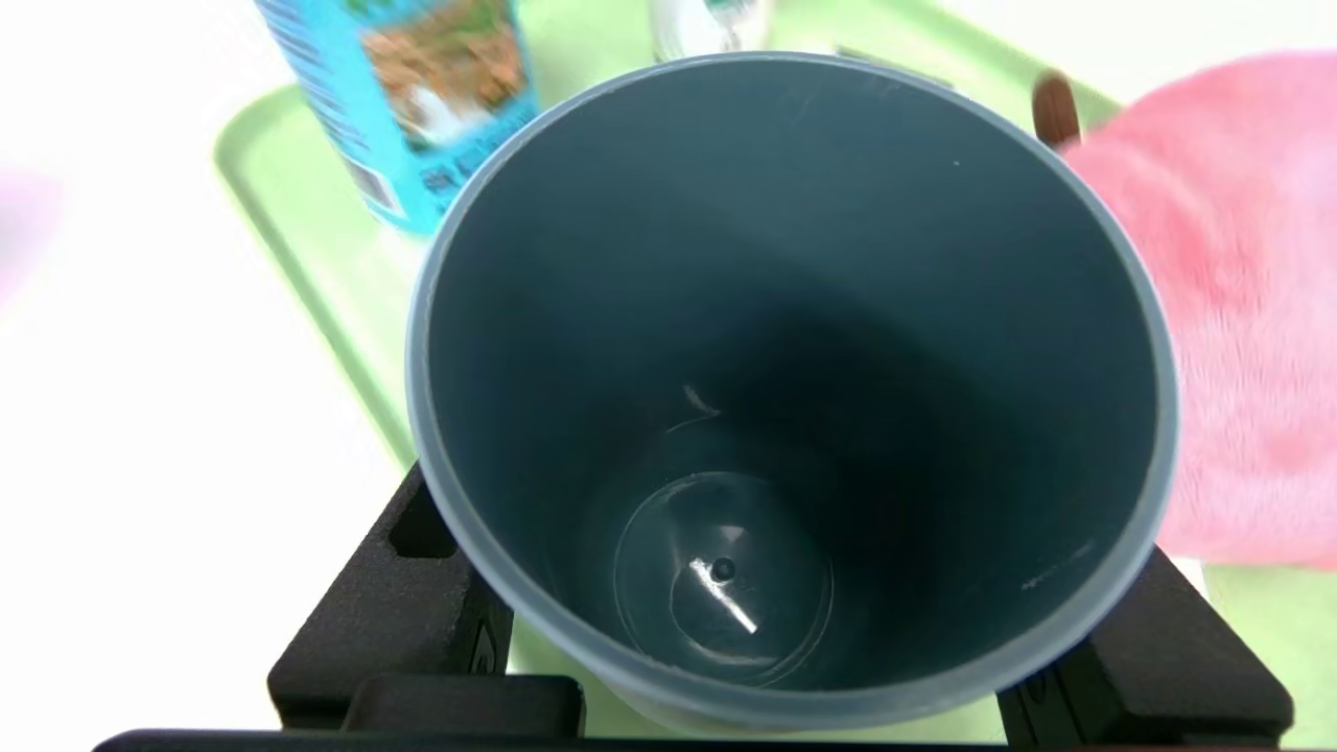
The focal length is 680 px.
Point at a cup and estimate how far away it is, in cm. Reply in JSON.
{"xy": [794, 367], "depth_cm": 14.3}
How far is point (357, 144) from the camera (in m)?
0.18
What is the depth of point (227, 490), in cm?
19.4
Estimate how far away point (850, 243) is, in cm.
11.3
